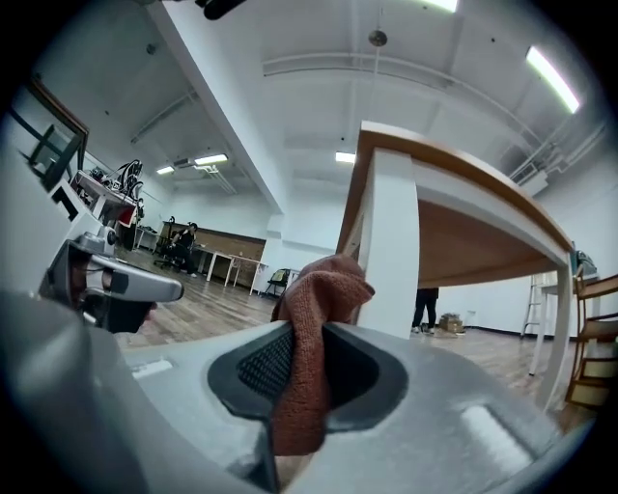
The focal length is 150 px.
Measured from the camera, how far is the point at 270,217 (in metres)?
3.64

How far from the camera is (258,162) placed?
215.4cm

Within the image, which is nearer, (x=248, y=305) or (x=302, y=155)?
(x=248, y=305)

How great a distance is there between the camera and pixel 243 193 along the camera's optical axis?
4.21m

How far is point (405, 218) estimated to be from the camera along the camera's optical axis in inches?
5.04

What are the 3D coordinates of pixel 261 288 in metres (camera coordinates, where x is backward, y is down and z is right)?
(-3.325, 0.962, -1.202)

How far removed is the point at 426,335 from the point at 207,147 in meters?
6.63

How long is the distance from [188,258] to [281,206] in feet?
8.50

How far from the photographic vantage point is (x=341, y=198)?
147.74 inches

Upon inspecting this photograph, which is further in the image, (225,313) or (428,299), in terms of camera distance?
(428,299)

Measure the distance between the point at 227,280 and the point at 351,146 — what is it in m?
4.14

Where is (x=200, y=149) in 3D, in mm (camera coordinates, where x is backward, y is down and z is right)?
(-3076, -2871, -3177)

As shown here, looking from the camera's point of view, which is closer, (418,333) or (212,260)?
(418,333)

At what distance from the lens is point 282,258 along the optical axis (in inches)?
143.37

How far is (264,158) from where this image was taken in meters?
2.27

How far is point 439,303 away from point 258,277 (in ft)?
14.87

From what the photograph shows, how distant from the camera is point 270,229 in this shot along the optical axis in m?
3.55
